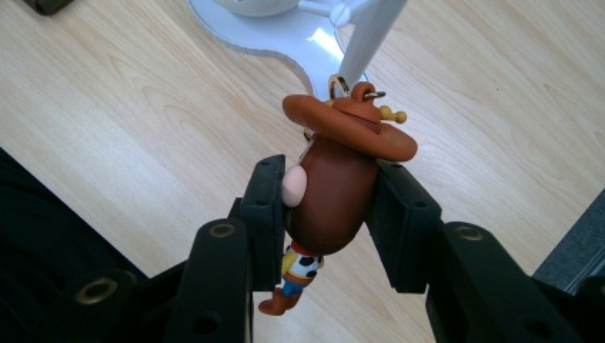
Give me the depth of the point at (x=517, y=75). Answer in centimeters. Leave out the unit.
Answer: 32.9
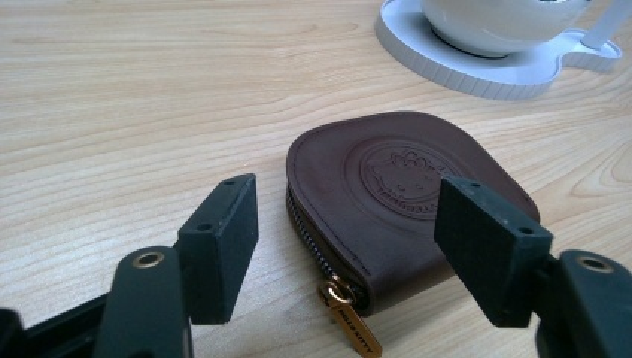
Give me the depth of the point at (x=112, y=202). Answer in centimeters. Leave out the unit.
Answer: 14.6
